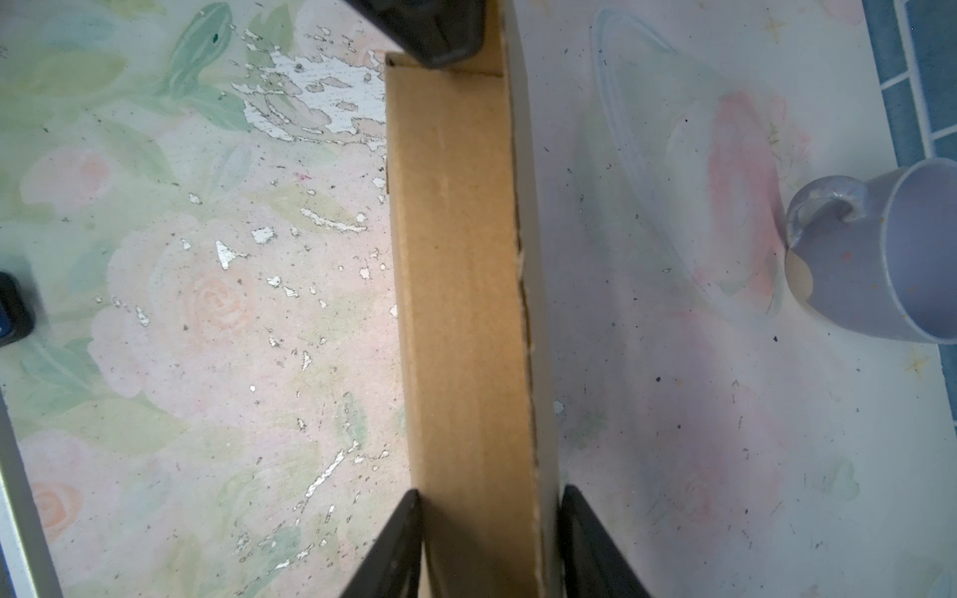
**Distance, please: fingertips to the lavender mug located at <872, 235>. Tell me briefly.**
My estimate: 301 mm.

